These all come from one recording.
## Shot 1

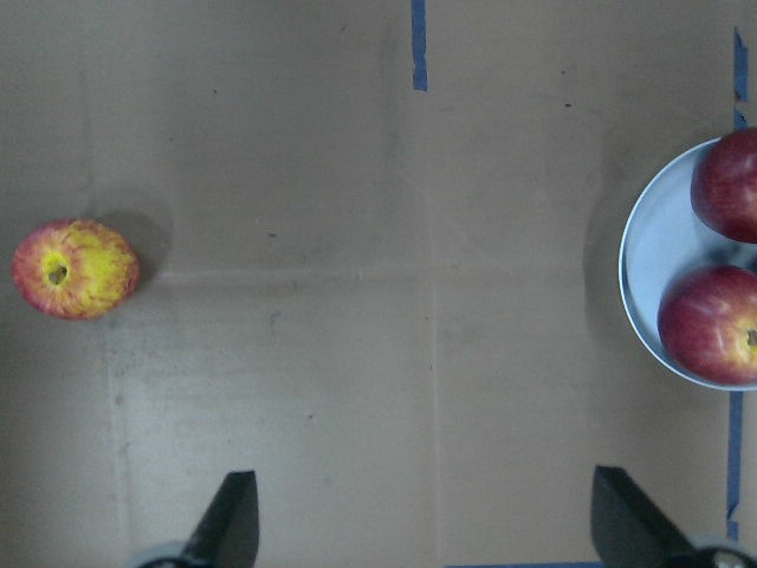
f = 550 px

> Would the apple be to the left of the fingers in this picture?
Yes.
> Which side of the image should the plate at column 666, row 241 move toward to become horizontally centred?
left
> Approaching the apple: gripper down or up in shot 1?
up
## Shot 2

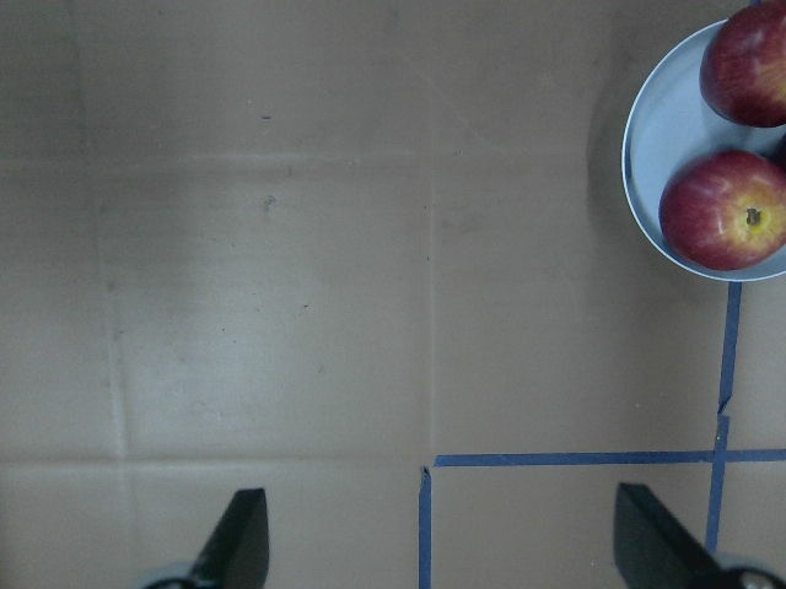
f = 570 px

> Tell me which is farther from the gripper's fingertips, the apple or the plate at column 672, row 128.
plate
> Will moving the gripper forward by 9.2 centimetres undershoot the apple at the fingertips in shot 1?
Yes.
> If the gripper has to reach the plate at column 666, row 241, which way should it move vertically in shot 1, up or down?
up
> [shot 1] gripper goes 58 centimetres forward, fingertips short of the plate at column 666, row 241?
No.
